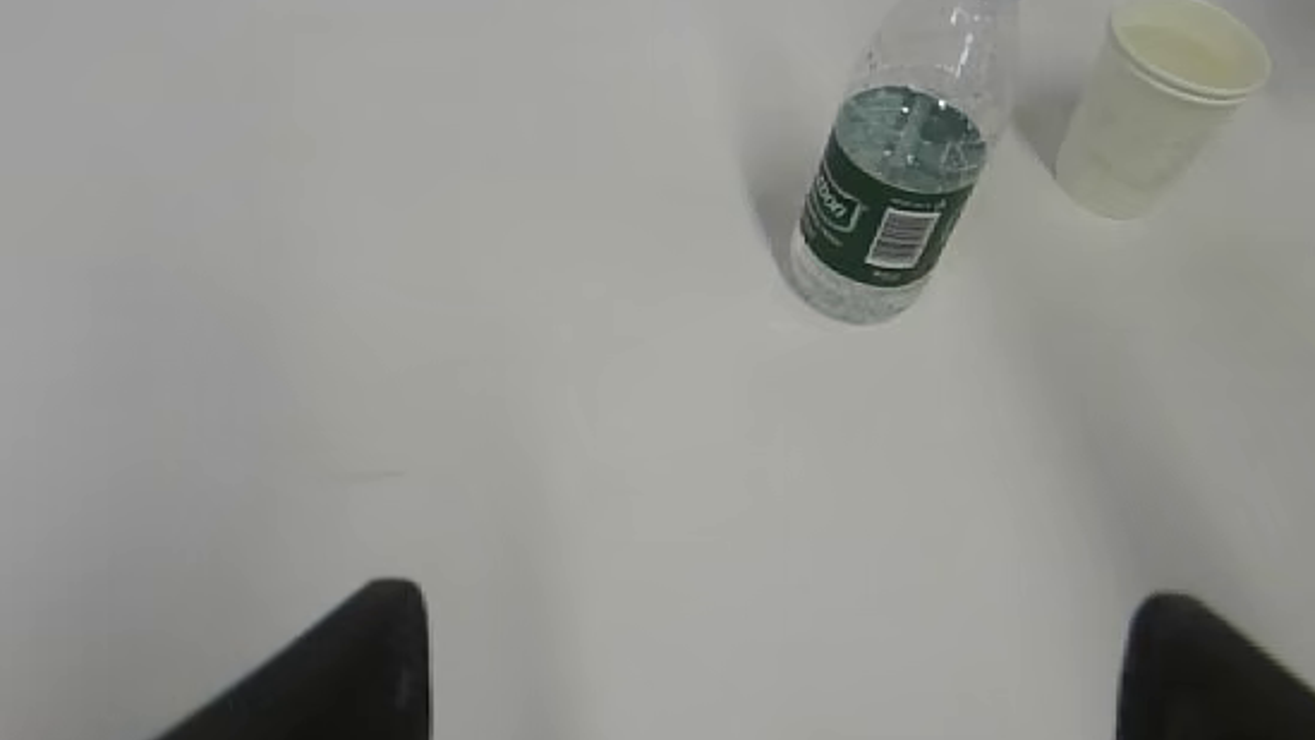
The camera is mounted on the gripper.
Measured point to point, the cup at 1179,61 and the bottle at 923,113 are 17.2 centimetres apart.
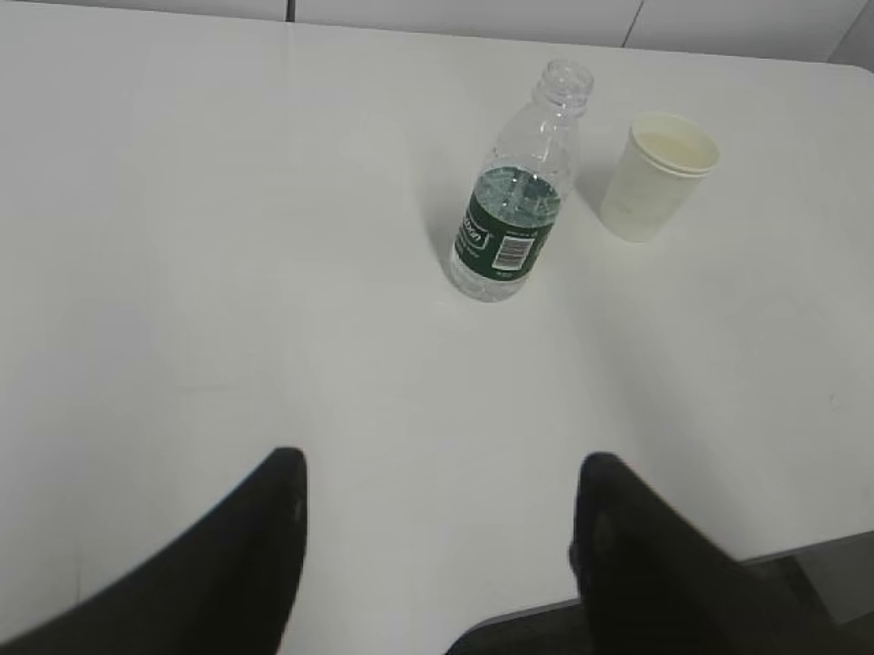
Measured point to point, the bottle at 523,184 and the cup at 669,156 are 16.7 centimetres apart.
